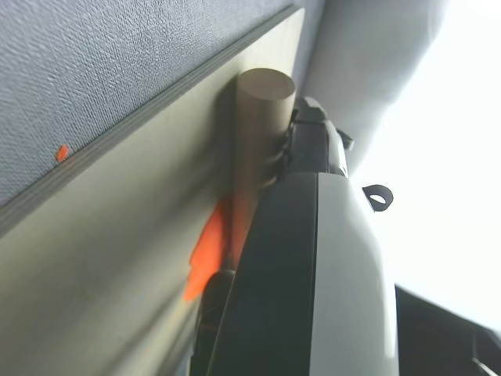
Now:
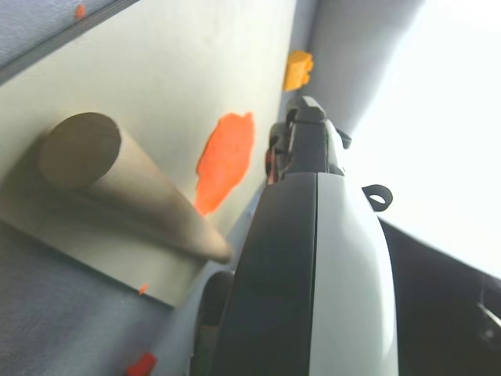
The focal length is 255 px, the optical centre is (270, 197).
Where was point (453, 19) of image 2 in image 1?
[437, 93]
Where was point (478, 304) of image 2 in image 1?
[473, 359]
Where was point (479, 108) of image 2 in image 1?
[462, 171]
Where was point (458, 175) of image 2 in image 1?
[444, 229]
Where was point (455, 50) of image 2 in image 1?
[439, 120]
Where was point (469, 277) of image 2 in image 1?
[460, 328]
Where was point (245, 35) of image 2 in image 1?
hidden
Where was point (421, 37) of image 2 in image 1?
[407, 108]
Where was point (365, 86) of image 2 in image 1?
[354, 149]
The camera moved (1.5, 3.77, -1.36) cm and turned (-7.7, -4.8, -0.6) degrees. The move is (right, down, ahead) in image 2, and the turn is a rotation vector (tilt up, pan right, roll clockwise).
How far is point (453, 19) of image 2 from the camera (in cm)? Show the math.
Match in image 1: (437, 93)
Lens distortion: too large to triangulate
Depth by eye ~ 24.4 cm
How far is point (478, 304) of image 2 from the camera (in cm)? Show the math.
Match in image 1: (473, 359)
Lens distortion: too large to triangulate
Depth by eye ~ 46.0 cm
